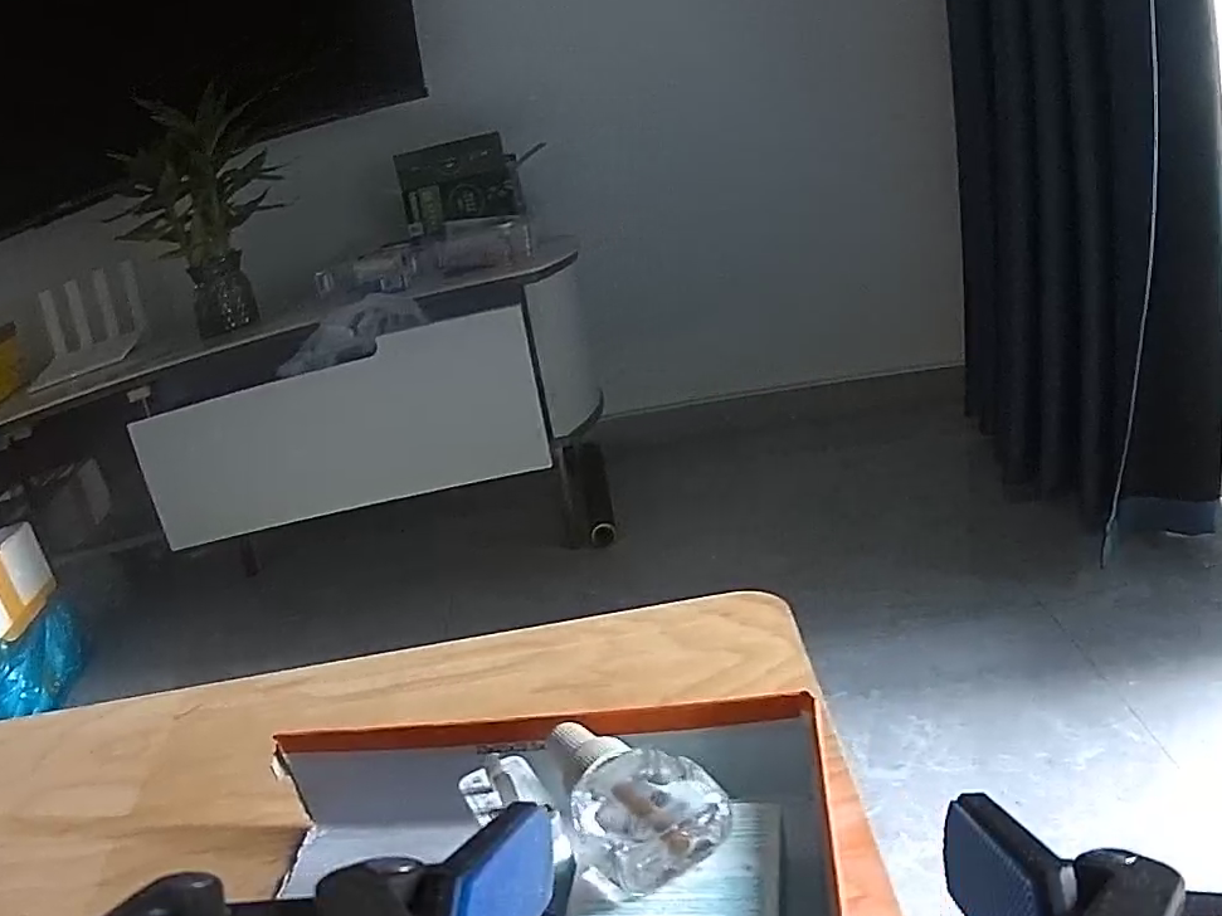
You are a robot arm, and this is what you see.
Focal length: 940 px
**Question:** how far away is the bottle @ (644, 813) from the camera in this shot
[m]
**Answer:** Maybe 0.286m.

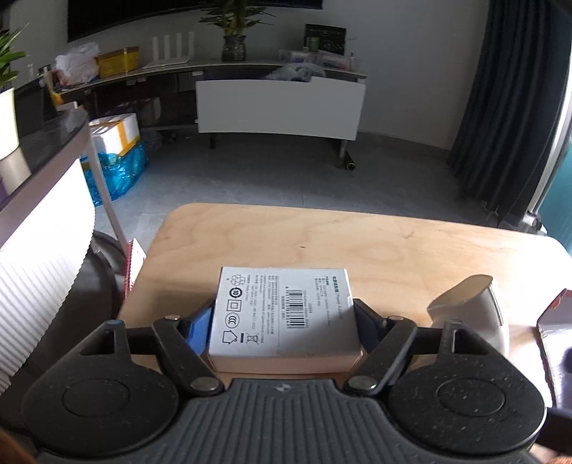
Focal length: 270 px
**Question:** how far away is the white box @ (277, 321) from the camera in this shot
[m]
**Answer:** Maybe 0.126m.

